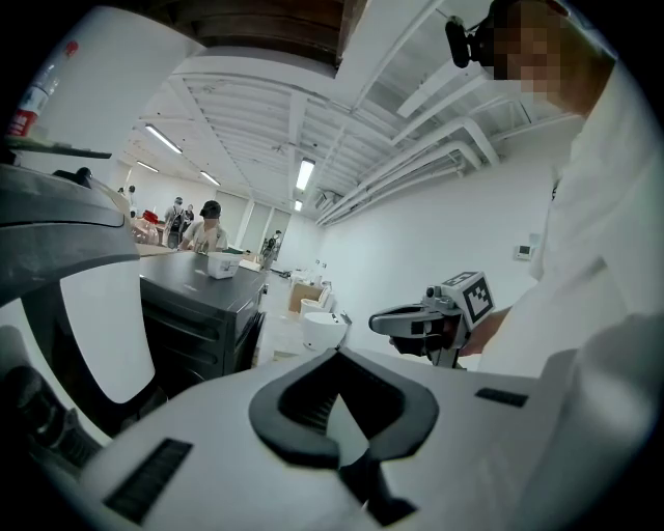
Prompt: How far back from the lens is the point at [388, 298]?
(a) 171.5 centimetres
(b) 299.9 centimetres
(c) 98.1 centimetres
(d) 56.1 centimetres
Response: a

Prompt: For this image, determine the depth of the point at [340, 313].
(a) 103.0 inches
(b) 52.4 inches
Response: a

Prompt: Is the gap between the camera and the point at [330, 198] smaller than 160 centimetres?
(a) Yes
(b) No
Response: b

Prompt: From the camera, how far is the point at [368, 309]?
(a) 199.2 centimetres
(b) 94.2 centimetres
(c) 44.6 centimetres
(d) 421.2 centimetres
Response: a

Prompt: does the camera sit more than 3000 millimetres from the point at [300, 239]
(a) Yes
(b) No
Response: a

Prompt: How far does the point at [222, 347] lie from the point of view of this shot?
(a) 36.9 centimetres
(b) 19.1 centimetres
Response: a

